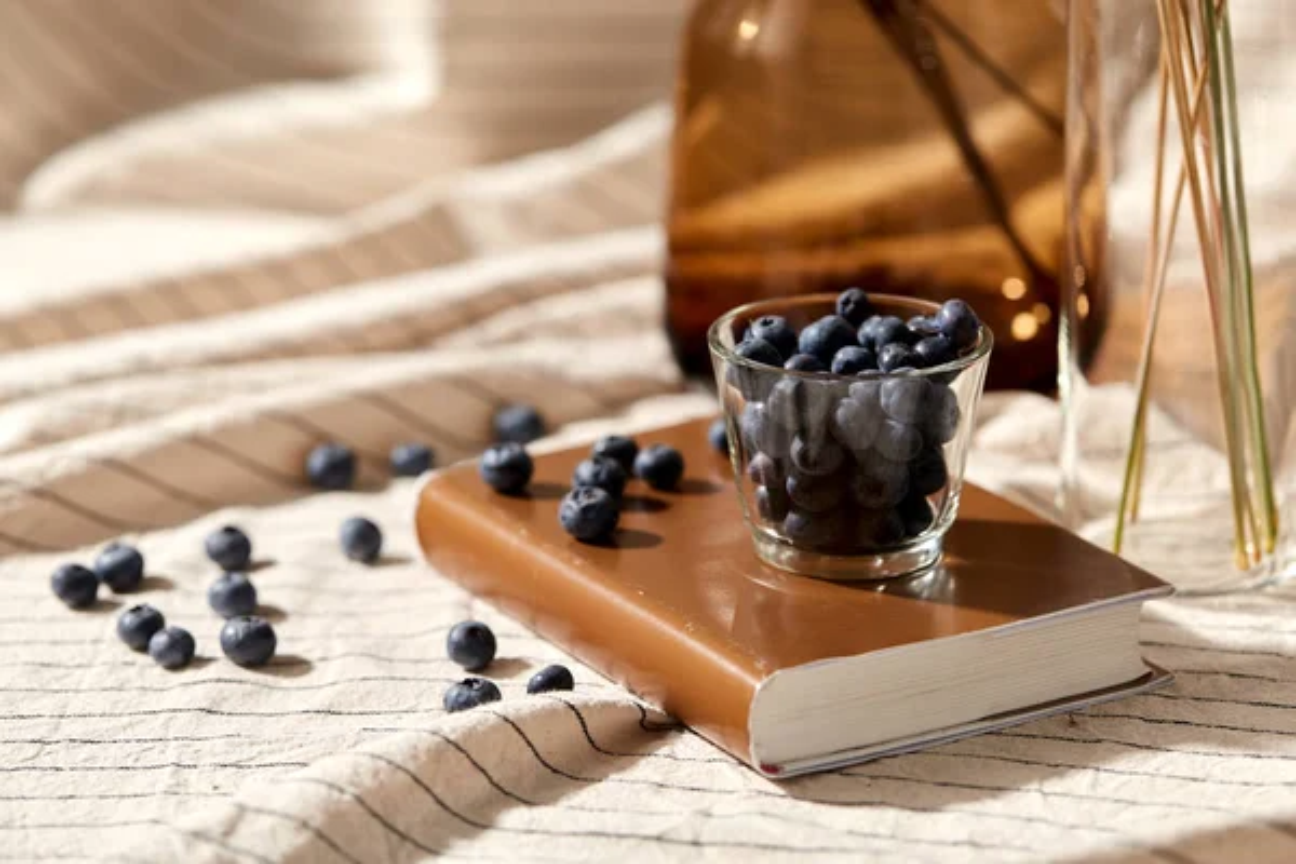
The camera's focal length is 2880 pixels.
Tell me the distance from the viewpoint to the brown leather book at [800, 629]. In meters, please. 0.714 m
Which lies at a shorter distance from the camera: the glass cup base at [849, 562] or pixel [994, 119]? the glass cup base at [849, 562]
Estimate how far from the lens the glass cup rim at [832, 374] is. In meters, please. 0.714 m
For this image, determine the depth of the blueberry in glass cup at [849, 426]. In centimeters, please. 71.9 cm
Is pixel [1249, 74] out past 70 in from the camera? nope
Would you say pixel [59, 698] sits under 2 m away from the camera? yep
